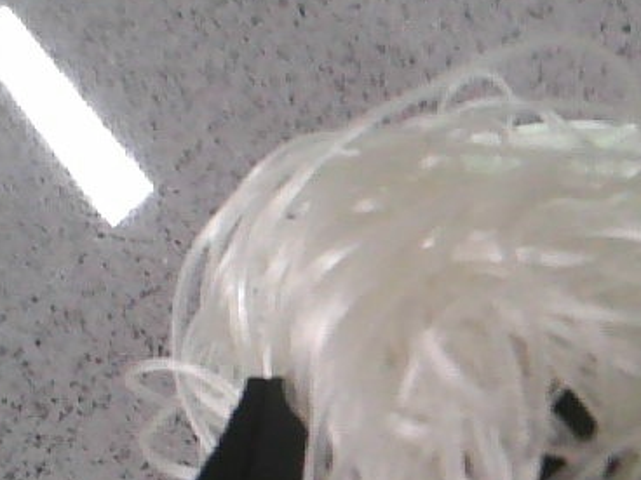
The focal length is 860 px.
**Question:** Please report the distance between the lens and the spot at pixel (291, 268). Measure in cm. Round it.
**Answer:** 14 centimetres

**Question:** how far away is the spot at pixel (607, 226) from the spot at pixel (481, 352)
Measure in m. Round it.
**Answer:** 0.06 metres

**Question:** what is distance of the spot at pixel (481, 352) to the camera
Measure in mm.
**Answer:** 114 millimetres

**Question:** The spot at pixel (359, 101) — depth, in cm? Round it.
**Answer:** 30 centimetres

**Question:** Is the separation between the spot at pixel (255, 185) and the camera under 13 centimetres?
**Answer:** No

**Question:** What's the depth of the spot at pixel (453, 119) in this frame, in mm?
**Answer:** 259 millimetres

